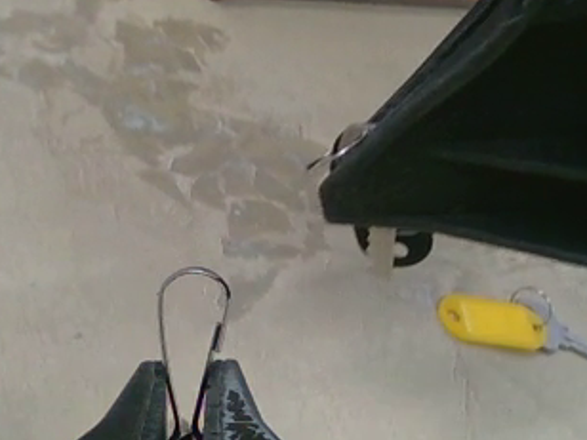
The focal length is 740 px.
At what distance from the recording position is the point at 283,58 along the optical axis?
14.94 inches

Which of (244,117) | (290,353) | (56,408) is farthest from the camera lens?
(244,117)

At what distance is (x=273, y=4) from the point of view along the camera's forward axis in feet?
1.343

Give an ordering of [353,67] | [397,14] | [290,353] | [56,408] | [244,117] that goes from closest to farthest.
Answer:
[56,408] → [290,353] → [244,117] → [353,67] → [397,14]

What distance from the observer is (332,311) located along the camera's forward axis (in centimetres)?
28.2

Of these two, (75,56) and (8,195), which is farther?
(75,56)

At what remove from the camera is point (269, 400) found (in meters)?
0.244

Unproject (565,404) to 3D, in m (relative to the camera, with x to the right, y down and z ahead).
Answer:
(0.108, 0.074, 0.302)

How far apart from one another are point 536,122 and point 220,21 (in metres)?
0.239

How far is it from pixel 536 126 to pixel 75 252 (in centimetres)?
15.3

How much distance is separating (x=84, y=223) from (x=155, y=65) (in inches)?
4.07

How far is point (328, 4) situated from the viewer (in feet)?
1.424

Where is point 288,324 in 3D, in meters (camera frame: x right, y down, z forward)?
(-0.002, 0.038, 0.268)

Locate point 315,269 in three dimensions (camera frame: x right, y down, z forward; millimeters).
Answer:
(8, 20, 292)

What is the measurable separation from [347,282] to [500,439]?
8.1 cm

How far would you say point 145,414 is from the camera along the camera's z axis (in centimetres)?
10.7

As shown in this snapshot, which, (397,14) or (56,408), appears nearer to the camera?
(56,408)

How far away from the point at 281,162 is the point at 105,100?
79 millimetres

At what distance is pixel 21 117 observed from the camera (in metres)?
0.279

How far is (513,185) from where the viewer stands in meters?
0.185

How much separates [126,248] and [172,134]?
6.8 centimetres

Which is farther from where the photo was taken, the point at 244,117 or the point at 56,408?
the point at 244,117

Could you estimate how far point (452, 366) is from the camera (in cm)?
28.9
